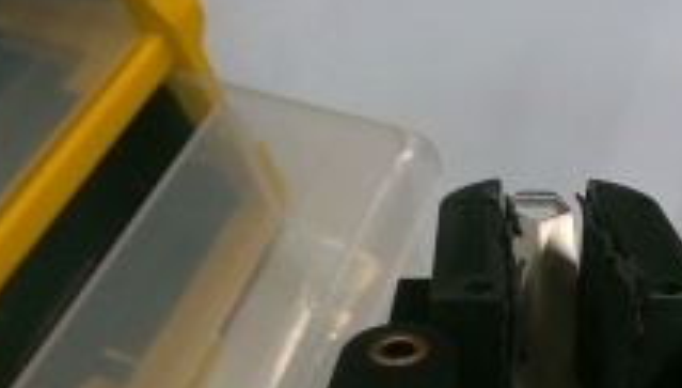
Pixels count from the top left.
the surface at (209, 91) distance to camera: 9.7 inches.
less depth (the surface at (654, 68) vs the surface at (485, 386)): The surface at (485, 386).
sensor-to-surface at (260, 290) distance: 12.4 inches.
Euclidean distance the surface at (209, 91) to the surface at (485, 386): 7.4 inches.
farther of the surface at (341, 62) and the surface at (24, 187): The surface at (341, 62).
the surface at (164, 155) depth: 10.2 inches.
